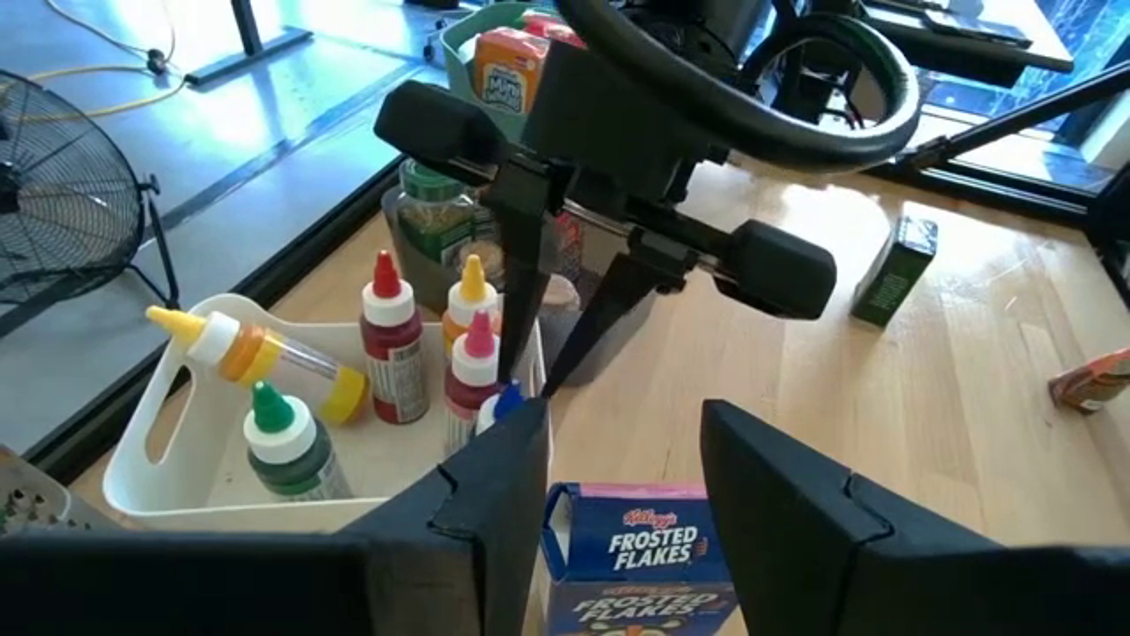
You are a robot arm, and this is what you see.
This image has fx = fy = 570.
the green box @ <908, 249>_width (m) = 0.036
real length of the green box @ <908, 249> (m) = 0.094
